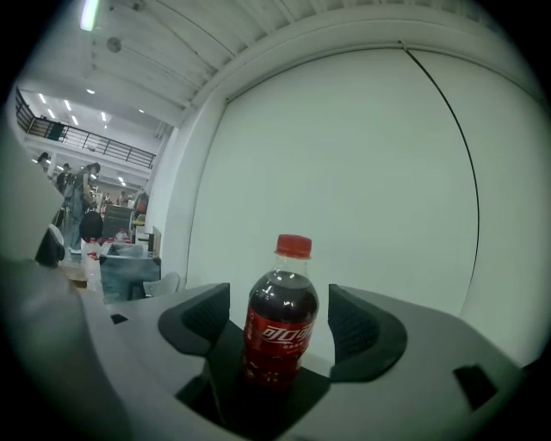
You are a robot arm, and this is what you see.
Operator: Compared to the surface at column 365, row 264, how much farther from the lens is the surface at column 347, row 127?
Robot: approx. 8.0 cm
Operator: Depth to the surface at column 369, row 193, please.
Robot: approx. 38.1 cm
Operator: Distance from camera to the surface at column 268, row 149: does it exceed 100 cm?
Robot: no
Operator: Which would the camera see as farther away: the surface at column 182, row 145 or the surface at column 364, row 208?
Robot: the surface at column 182, row 145
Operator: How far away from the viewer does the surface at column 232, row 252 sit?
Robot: approx. 69.5 cm
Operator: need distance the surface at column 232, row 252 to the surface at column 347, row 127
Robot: approx. 83.5 cm
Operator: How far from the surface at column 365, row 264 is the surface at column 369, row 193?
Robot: approx. 24.0 cm
